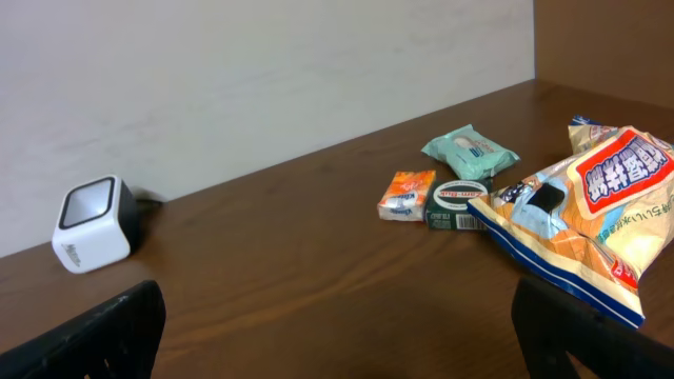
The chip bag at (581, 220) appears at a camera distance of 9.9 inches.
The lateral shift required before the jaws line up with the chip bag at (581, 220) is 7.2 inches right.
